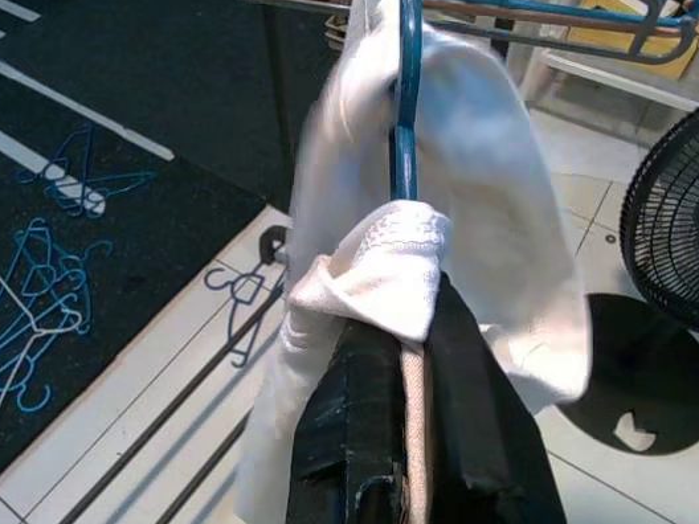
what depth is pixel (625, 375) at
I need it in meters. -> Approx. 0.951 meters.
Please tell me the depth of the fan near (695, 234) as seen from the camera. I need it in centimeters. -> Approx. 71.3 centimeters.
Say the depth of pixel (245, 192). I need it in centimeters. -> Approx. 117.6 centimeters.
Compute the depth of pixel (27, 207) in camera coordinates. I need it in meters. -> Approx. 1.122 meters.
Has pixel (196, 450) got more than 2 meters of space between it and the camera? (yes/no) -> No.
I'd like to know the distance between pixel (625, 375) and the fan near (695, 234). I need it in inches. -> Approx. 13.2 inches.
